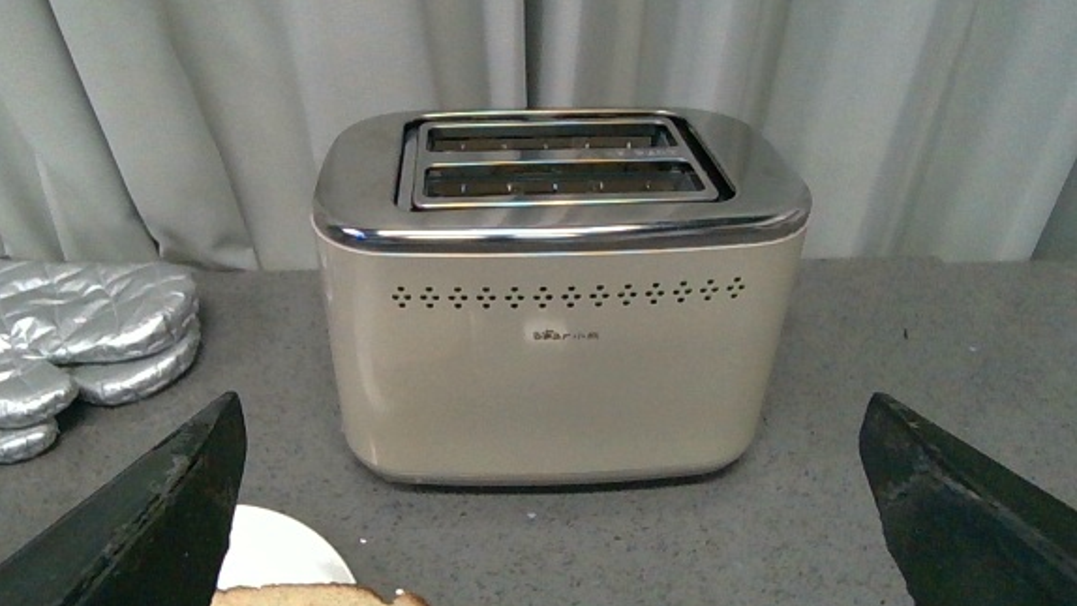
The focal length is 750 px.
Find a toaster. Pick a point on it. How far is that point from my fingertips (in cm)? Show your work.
Where the fingertips would meet: at (536, 413), depth ~ 10.0 cm
Toaster: at (558, 287), depth ~ 34.9 cm
Ahead = object depth - fingertip depth = 34.9 - 10.0 = 24.9 cm
Right of the fingertips ~ 3.0 cm
Down from the fingertips ~ -0.3 cm
Distance = sqrt(ahead**2 + right**2 + down**2) = sqrt(24.9**2 + 3.0**2 + (-0.3)**2) = 25.1 cm
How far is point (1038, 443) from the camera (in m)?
0.465
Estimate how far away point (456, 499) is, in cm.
43.3
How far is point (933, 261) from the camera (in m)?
0.648
